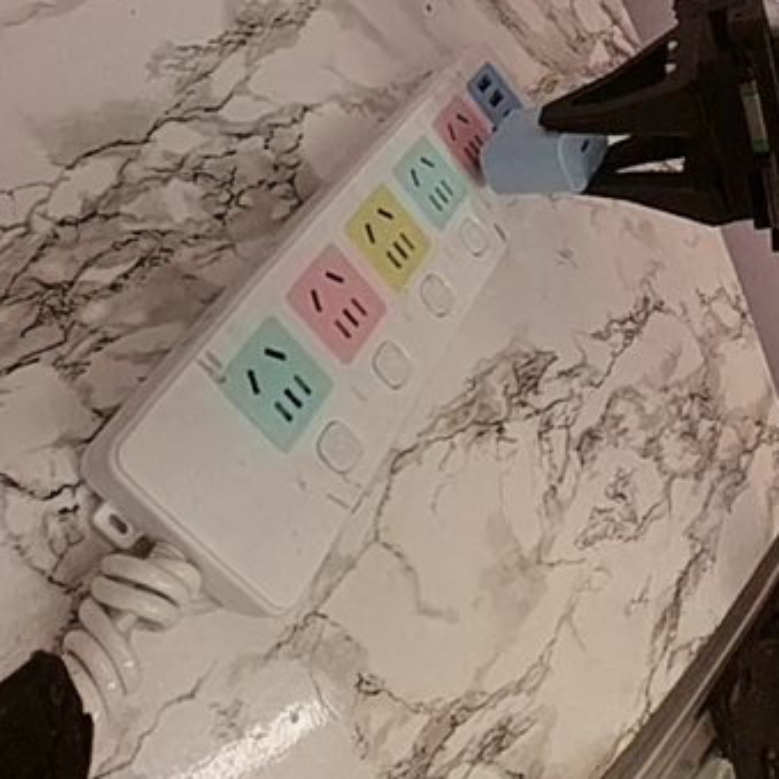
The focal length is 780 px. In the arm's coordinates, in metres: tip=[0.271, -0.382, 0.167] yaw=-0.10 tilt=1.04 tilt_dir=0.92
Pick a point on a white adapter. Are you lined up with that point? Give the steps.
White adapter: pixel (240, 458)
Spot straight below the gripper: (53, 635)
Error right in the picture ≈ 0.047 m
Error up in the picture ≈ 0.059 m
Picture right, in the arm's axes = (cos(yaw), sin(yaw)) = (cos(-0.10), sin(-0.10)) = (0.995, -0.100)
Picture up, in the arm's axes = (-sin(yaw), cos(yaw)) = (0.100, 0.995)
Move = error right × picture right + error up × picture up = 0.047 × (0.995, -0.100) + 0.059 × (0.100, 0.995) = (0.053, 0.054) m
Target = tip + move = (0.271, -0.382) + (0.053, 0.054) = (0.324, -0.328) m
Distance to move = √(0.053² + 0.054²) = 0.076 m
Lined up (within 0.02 m)? 0.076 ≥ 0.02, so no
